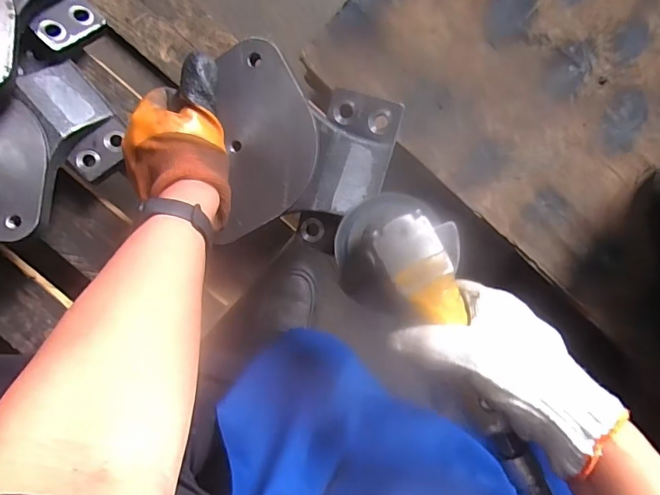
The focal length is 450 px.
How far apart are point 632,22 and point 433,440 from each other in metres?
0.470

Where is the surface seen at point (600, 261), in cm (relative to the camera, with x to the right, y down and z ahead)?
(29.3, 1.5, 49.1)

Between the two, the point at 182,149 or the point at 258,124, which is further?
the point at 258,124

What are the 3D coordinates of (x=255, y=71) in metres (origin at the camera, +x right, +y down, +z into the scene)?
(-0.062, -0.146, 0.378)

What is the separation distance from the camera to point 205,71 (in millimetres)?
363

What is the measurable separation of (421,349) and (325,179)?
0.167m

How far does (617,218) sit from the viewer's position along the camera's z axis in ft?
1.609

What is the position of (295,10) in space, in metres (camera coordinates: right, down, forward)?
(-0.045, -0.306, 0.587)

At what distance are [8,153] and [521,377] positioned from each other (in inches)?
17.64

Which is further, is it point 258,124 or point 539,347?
point 258,124

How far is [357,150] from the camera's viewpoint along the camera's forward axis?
39.2cm

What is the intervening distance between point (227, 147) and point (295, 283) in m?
0.233

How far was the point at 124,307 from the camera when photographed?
24.6 cm

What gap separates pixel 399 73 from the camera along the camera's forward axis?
466 mm

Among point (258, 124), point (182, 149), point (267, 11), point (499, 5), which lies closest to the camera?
point (182, 149)

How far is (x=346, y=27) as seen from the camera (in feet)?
1.491

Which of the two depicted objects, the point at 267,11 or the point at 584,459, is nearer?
the point at 584,459

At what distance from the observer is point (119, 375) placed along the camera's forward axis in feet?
0.725

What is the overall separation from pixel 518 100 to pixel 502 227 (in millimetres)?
134

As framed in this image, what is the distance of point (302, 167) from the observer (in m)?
0.387

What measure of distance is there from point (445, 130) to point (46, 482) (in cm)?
43.4

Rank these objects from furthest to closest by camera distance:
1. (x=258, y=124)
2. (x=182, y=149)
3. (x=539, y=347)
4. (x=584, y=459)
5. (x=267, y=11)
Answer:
(x=267, y=11)
(x=258, y=124)
(x=182, y=149)
(x=539, y=347)
(x=584, y=459)

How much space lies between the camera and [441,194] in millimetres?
482
